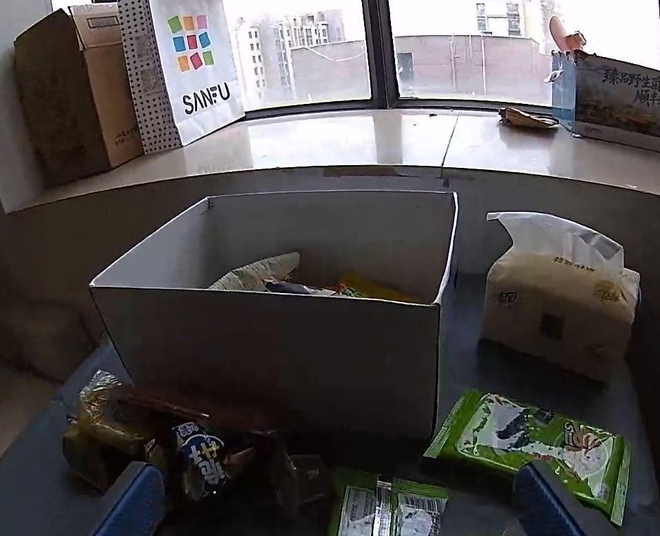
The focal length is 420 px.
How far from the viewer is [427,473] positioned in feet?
0.86

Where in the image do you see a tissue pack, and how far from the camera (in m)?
(559, 301), 0.311 m

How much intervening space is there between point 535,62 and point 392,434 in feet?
3.02

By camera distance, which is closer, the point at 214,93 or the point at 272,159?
the point at 272,159

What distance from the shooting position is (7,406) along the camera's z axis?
729 mm

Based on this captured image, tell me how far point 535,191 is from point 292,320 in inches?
12.71

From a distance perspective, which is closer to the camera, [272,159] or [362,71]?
[272,159]

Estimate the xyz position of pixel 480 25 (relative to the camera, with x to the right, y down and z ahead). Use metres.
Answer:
(0.338, -0.581, 0.828)

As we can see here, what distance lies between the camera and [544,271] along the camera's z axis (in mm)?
330

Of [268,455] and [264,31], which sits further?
[264,31]

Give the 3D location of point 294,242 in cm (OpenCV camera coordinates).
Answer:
(-4.0, -2.9, 47.6)

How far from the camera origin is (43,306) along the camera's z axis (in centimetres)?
84.5

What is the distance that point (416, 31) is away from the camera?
88.4 centimetres

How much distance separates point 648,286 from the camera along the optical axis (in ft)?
1.36

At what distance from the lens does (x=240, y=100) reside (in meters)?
1.07

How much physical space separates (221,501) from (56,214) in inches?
27.23

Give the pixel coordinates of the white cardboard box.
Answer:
(286,351)

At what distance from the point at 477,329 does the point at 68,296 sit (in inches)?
32.76

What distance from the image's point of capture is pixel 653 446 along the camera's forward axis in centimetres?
50.6
